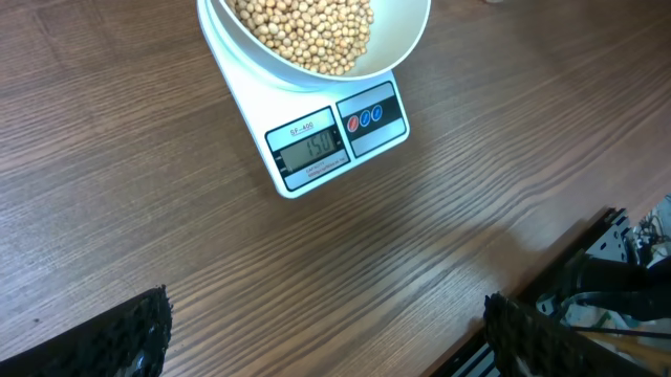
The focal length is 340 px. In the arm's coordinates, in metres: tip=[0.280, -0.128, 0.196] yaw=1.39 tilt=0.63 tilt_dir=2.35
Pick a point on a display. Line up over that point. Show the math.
Display: pixel (316, 147)
Going straight down, the gripper lands at: (239, 238)
Gap right in the picture ≈ 0.062 m
Gap up in the picture ≈ 0.080 m
Picture right, in the arm's axes = (cos(yaw), sin(yaw)) = (cos(1.39), sin(1.39)) = (0.180, 0.984)
Picture up, in the arm's axes = (-sin(yaw), cos(yaw)) = (-0.984, 0.180)
Move = gap right × picture right + gap up × picture up = 0.062 × (0.180, 0.984) + 0.080 × (-0.984, 0.180) = (-0.068, 0.075) m
Goal = tip + move = (0.280, -0.128) + (-0.068, 0.075) = (0.212, -0.053) m
Distance to move = √((-0.068)² + 0.075²) = 0.101 m
Lined up before the move (within 0.02 m)? 0.101 ≥ 0.02, so no
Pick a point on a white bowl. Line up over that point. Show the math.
White bowl: pixel (402, 15)
Going straight down, the gripper lands at: (239, 238)
Gap right in the picture ≈ 0.112 m
Gap up in the picture ≈ 0.182 m
Picture right, in the arm's axes = (cos(yaw), sin(yaw)) = (cos(1.39), sin(1.39)) = (0.180, 0.984)
Picture up, in the arm's axes = (-sin(yaw), cos(yaw)) = (-0.984, 0.180)
Move = gap right × picture right + gap up × picture up = 0.112 × (0.180, 0.984) + 0.182 × (-0.984, 0.180) = (-0.159, 0.143) m
Goal = tip + move = (0.280, -0.128) + (-0.159, 0.143) = (0.121, 0.015) m
Distance to move = √((-0.159)² + 0.143²) = 0.214 m
Lined up before the move (within 0.02 m)? 0.214 ≥ 0.02, so no
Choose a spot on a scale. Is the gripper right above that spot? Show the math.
Scale: pixel (322, 127)
Going straight down, the gripper lands at: (239, 238)
Gap right in the picture ≈ 0.066 m
Gap up in the picture ≈ 0.099 m
Picture right, in the arm's axes = (cos(yaw), sin(yaw)) = (cos(1.39), sin(1.39)) = (0.180, 0.984)
Picture up, in the arm's axes = (-sin(yaw), cos(yaw)) = (-0.984, 0.180)
Move = gap right × picture right + gap up × picture up = 0.066 × (0.180, 0.984) + 0.099 × (-0.984, 0.180) = (-0.086, 0.083) m
Goal = tip + move = (0.280, -0.128) + (-0.086, 0.083) = (0.194, -0.045) m
Distance to move = √((-0.086)² + 0.083²) = 0.120 m
Lined up (within 0.02 m)? 0.120 ≥ 0.02, so no
